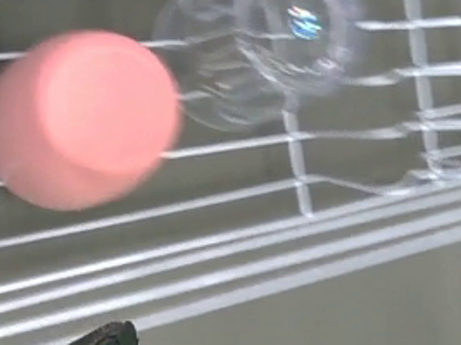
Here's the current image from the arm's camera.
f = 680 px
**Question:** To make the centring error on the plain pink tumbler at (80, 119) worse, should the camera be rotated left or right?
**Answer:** right

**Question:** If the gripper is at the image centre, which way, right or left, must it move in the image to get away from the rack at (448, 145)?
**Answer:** left

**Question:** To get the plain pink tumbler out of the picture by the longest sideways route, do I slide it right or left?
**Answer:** right

